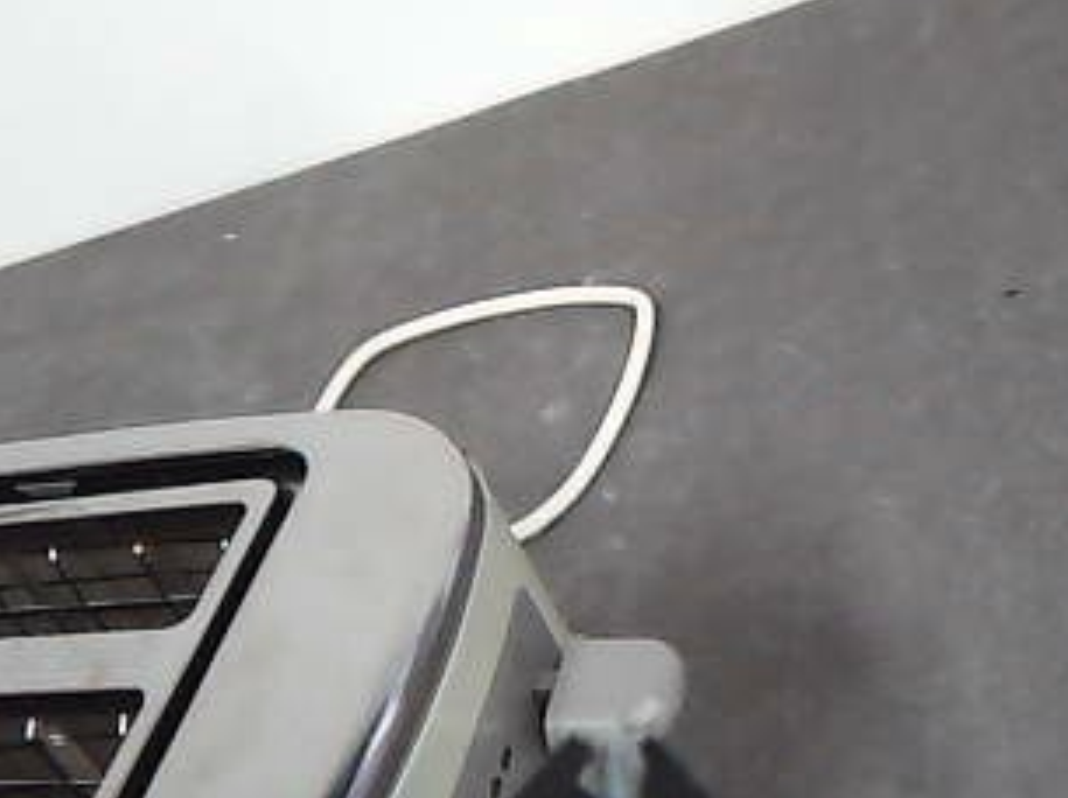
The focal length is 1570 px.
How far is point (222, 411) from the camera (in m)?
0.708
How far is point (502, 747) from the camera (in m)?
0.323
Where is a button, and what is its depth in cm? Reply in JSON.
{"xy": [614, 687], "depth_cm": 34.2}
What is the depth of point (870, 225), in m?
0.646
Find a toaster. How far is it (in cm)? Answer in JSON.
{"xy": [12, 680], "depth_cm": 32.7}
